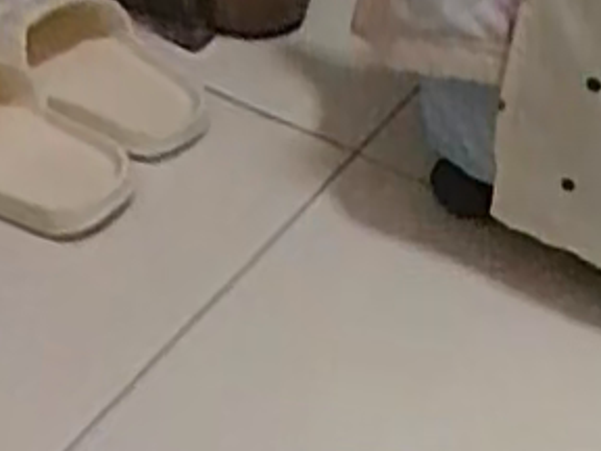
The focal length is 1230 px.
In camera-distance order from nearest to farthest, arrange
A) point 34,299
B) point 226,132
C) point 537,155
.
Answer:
1. point 537,155
2. point 34,299
3. point 226,132

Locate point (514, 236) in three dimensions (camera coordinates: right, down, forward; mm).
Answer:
(138, 7, 788)

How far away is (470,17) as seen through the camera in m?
0.720

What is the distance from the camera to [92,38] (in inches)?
37.43

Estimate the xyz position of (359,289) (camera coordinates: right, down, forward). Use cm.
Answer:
(4.3, 4.6, 88.8)

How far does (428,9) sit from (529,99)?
0.079m

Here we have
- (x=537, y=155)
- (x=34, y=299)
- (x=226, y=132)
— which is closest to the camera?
(x=537, y=155)

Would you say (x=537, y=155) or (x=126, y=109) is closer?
(x=537, y=155)

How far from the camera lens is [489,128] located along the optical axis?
759 mm

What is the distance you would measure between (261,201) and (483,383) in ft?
0.703

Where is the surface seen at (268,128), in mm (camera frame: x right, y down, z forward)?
(-24, -74, 949)

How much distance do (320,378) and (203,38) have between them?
0.300 m

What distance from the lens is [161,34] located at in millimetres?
994

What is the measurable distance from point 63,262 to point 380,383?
0.247m

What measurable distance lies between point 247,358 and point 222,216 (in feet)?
0.368

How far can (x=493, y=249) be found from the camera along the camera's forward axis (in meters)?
0.805

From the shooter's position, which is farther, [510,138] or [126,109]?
[126,109]

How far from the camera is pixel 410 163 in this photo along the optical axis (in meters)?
0.864

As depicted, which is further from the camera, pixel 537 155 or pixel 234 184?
pixel 234 184

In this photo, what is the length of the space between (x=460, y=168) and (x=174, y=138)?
20.7 cm

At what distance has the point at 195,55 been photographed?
1.010m

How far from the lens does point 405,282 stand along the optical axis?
861mm

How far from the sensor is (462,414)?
0.884m
